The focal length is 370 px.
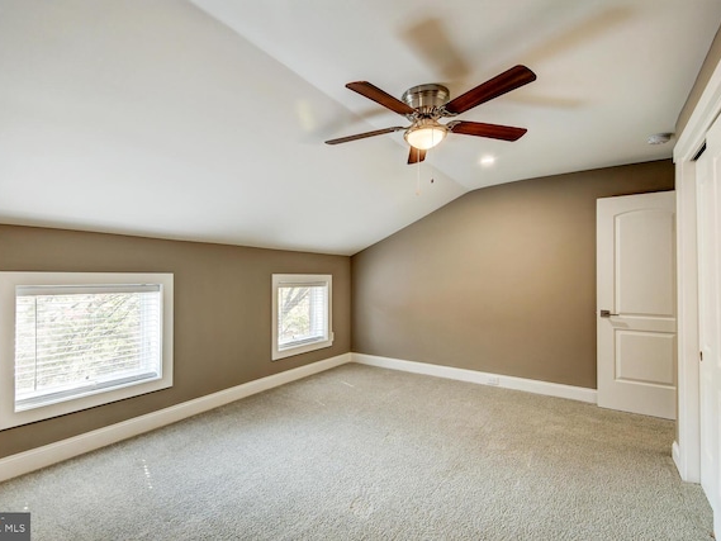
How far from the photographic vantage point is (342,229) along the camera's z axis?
4347mm

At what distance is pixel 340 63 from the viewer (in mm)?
1892

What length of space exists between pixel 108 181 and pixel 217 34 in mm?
1213

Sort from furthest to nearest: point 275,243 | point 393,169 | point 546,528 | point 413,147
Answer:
point 275,243 > point 393,169 > point 413,147 > point 546,528

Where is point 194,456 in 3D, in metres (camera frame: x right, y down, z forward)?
(-1.18, 1.32, 2.58)

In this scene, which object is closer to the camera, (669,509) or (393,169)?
(669,509)

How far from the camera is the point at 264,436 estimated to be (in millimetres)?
2921

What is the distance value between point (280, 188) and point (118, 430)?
89.7 inches

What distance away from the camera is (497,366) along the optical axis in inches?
169

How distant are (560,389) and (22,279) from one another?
4749 millimetres

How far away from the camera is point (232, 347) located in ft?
12.3

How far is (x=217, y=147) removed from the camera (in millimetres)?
2275

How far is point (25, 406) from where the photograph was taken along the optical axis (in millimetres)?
2376

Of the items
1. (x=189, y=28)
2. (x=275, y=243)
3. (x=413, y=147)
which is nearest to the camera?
(x=189, y=28)

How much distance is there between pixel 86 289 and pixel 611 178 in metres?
4.76

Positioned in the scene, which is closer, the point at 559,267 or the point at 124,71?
the point at 124,71

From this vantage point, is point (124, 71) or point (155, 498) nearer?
point (124, 71)

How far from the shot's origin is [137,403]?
295cm

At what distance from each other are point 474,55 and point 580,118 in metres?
1.22

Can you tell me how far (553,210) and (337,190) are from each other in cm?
235

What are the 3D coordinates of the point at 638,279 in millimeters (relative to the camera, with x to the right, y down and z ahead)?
(2577, 82, 3519)

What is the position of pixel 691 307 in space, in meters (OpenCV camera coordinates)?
(2.00, 0.22, 2.30)

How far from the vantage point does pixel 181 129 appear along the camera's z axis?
6.70ft
